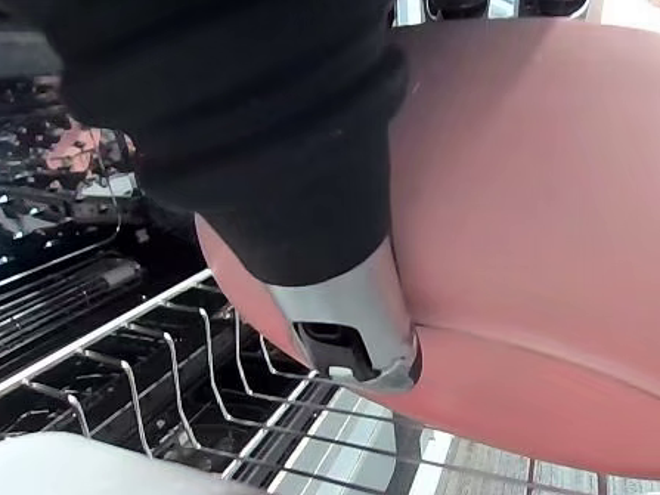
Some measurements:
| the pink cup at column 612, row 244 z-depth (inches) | 2.7 |
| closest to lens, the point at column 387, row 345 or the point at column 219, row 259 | point at column 387, row 345 |
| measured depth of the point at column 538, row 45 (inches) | 2.8 |
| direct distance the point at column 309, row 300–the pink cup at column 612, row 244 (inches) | 2.0 |
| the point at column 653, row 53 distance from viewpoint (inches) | 2.6 |
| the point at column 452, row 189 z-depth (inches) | 3.0 |
